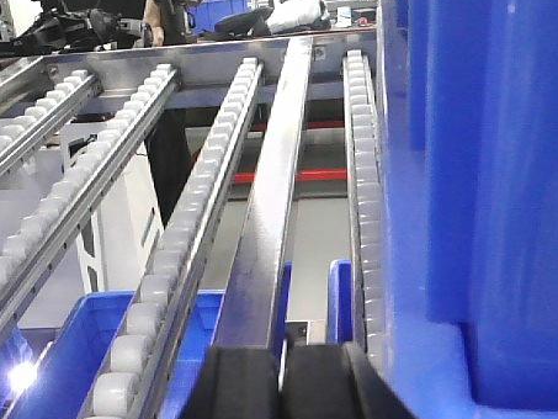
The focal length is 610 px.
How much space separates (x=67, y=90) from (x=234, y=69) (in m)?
0.283

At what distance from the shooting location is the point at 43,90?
1.075 metres

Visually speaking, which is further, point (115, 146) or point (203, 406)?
point (115, 146)

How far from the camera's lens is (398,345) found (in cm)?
18.3

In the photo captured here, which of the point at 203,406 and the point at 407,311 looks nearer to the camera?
the point at 203,406

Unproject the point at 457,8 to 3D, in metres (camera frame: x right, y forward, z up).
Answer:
(0.045, 0.156, 0.051)

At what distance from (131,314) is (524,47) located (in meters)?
0.373

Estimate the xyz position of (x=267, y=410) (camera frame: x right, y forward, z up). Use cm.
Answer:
(-0.2, 9.2, -3.1)

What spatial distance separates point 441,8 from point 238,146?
0.611 meters

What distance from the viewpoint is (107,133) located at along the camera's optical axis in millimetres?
794

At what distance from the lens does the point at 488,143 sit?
15.4 cm

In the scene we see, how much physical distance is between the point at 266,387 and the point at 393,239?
0.143 metres

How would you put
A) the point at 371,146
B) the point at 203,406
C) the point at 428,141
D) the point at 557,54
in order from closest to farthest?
the point at 203,406 → the point at 557,54 → the point at 428,141 → the point at 371,146

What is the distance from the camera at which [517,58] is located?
13.5cm

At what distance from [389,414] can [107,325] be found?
1233mm

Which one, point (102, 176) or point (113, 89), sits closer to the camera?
point (102, 176)

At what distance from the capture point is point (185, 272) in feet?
1.720

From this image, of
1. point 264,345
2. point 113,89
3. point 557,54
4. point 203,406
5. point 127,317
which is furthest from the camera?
point 113,89

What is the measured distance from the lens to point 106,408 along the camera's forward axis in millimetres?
368

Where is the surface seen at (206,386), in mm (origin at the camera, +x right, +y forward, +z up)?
(-12, 99, -29)

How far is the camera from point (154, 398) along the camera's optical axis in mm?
410

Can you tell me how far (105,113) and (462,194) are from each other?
1.005 m

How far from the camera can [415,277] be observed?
0.671 feet
